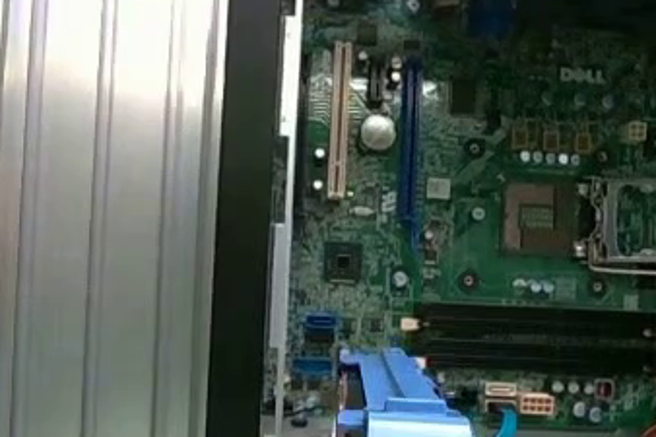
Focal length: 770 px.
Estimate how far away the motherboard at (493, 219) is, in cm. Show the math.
Physical size ≈ 22.5 cm
Edge pixels: (482, 419), (504, 25)
Size in the image = √((504 - 482)² + (419 - 25)²) = 395 px
Depth = focal length × physical size / size in the image = 770 × 22.5 / 395 = 43.9 cm
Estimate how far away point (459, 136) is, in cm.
43.8
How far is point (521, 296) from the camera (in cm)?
43.8
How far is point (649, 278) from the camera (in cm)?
44.1
